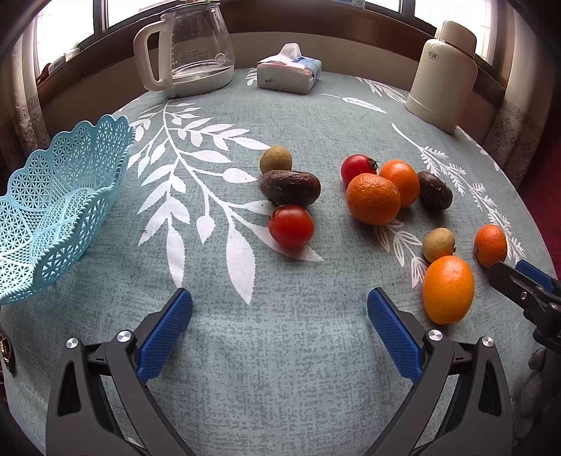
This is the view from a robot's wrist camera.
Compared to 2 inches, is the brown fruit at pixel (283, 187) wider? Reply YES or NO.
NO
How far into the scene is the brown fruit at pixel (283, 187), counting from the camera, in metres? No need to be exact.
0.13 metres
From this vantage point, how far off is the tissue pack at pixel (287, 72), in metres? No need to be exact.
0.28 metres
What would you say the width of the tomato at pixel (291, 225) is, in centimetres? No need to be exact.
3 centimetres
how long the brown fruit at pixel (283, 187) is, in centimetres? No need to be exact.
4 centimetres
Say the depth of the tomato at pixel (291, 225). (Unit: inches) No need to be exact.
5 inches
